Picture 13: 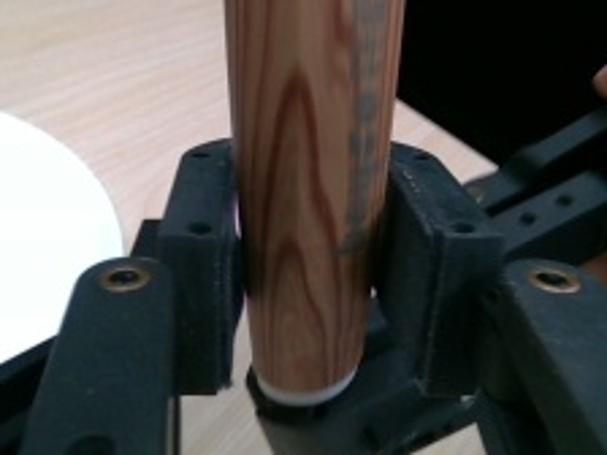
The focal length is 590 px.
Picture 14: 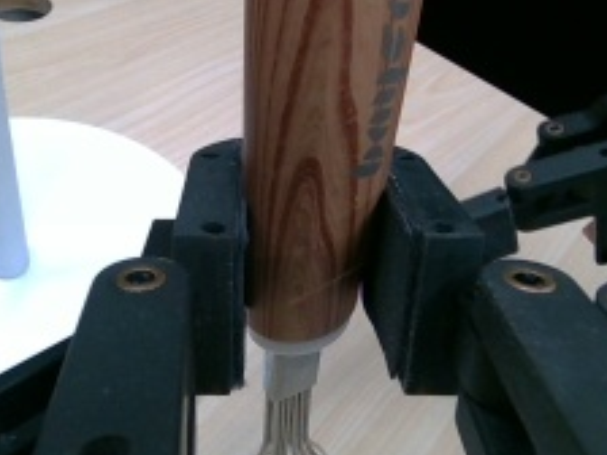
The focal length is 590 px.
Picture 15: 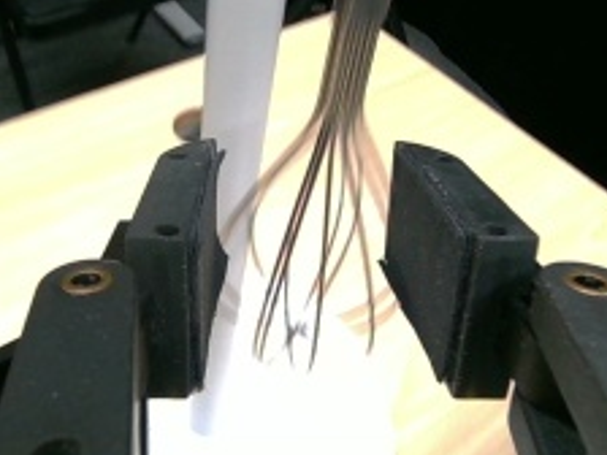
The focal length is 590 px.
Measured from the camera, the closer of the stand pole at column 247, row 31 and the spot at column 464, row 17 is the stand pole at column 247, row 31.
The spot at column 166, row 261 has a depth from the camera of 7.8 cm.
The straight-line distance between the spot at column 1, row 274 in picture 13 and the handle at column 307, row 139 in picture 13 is 21.6 cm.
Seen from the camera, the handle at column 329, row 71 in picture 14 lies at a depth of 7.8 cm.
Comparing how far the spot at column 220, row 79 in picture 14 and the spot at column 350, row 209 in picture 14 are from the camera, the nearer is the spot at column 350, row 209 in picture 14.
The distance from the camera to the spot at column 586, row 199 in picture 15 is 50.5 cm.
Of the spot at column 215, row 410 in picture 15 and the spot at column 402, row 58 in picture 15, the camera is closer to the spot at column 215, row 410 in picture 15.
